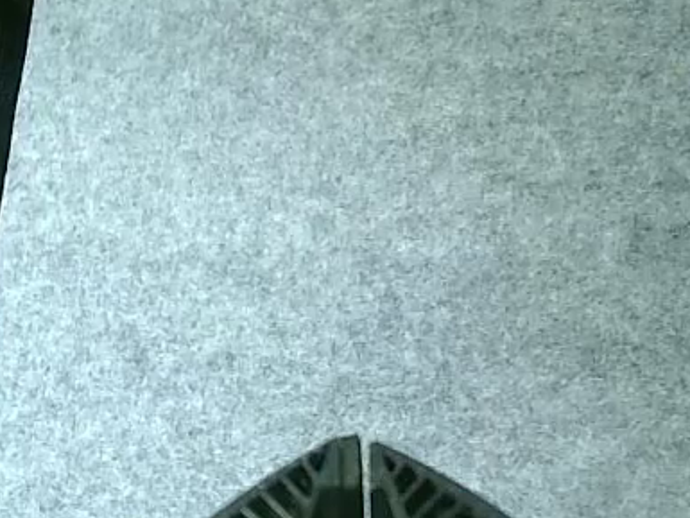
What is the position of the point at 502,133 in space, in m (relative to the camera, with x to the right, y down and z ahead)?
(0.063, -0.050, 0.325)

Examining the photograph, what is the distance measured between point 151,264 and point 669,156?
0.235 m

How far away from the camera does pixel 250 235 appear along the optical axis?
1.213 feet

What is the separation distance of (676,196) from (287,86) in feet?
0.579

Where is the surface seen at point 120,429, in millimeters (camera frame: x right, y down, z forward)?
(-105, 80, 384)

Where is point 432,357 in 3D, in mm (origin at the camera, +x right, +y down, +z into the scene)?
(35, 40, 323)

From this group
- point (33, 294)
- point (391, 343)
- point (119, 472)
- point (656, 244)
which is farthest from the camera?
point (33, 294)

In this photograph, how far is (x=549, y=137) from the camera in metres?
0.317

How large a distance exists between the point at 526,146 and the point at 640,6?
0.066 metres

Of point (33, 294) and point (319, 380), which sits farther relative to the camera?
point (33, 294)

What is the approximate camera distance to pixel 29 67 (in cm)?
44.3

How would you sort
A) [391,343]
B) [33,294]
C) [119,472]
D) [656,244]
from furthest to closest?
[33,294] > [119,472] > [391,343] > [656,244]

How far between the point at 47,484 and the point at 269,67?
0.225 metres

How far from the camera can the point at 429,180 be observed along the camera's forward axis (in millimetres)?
336

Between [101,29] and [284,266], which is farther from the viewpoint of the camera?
[101,29]

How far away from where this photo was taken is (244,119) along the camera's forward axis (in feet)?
1.251

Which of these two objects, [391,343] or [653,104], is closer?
[653,104]

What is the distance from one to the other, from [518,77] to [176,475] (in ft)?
0.747

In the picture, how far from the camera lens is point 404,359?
0.328m

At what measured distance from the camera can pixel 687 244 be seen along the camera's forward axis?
0.287 meters

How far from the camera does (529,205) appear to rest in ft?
1.034

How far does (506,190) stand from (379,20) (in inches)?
3.83

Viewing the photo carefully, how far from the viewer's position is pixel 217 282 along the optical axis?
373 millimetres
